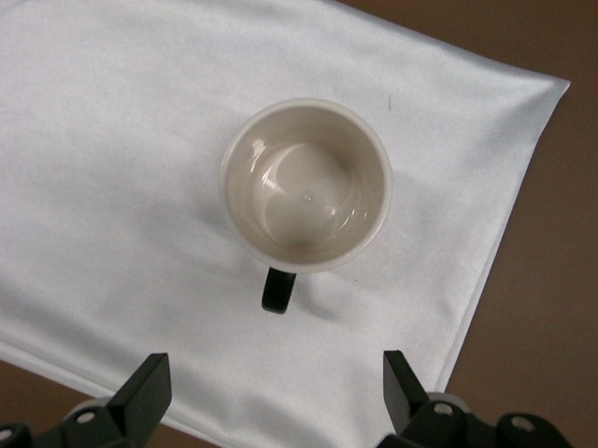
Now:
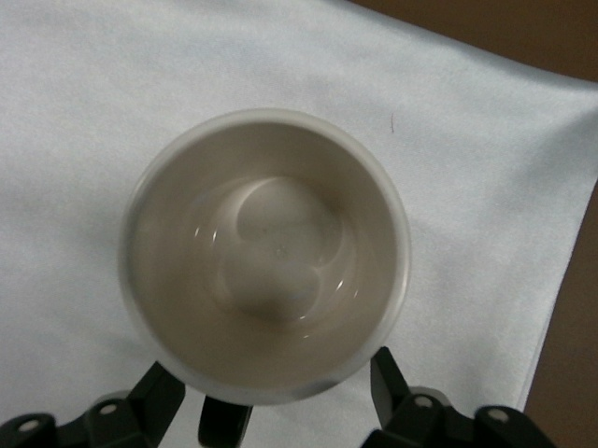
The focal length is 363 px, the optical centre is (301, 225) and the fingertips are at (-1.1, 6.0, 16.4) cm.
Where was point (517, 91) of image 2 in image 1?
[482, 79]
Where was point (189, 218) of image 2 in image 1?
[248, 172]
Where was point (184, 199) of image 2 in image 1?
[248, 155]
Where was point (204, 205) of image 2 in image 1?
[256, 162]
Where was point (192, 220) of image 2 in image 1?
[249, 173]
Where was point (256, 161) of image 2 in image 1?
[294, 130]
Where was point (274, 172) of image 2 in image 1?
[304, 139]
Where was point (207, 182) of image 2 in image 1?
[262, 144]
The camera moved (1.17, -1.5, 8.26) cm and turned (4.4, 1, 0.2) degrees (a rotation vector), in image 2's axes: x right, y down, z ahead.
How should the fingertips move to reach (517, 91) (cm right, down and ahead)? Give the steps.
Same point in image 1: (482, 79)
Lens distortion: small
Without the rotation = (482, 79) rotated by (-4.4, -1, -0.2) degrees = (469, 111)
Shift in x = 469 - 517 = -48 px
Pixels from centre = 469 - 301 = 168 px
Depth = (focal length * move right - pixels from centre * move ahead) / shift = (363 * 1.17 - 168 * 8.26) / (-48) = (424.71 - 1387.68) / (-48) = -962.97 / (-48) = 20.1 cm
Right of the camera ≈ 12.1 cm
Down from the camera ≈ -7.5 cm
Offset = (right, down, depth) - fingertips = (12.1, -7.5, 20.1) - (-1.1, 6.0, 16.4) = (13.2, -13.5, 3.7) cm
Is that point where the fingertips would close? no
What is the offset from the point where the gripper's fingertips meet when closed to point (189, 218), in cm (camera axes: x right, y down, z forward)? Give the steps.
Same point in image 1: (248, 172)
Lens distortion: small
Without the rotation = (248, 172) rotated by (-4.4, -1, -0.2) degrees = (242, 200)
Shift in x = 242 - 189 = 53 px
Pixels from centre = 242 - 301 = -59 px
Depth = (focal length * move right - pixels from centre * move ahead) / shift = (363 * 1.17 - (-59) * 8.26) / 53 = (424.71 - (-487.34)) / 53 = 912.05 / 53 = 17.2 cm
Right of the camera = (x - centre x) * depth / focal length = (189 - 301) * 17.2 / 363 = -5.3 cm
Down from the camera = (y - centre y) * depth / focal length = (218 - 225) * 17.2 / 363 = -0.3 cm
Offset = (right, down, depth) - fingertips = (-5.3, -0.3, 17.2) - (-1.1, 6.0, 16.4) = (-4.2, -6.3, 0.8) cm
Is that point where the fingertips would close? no
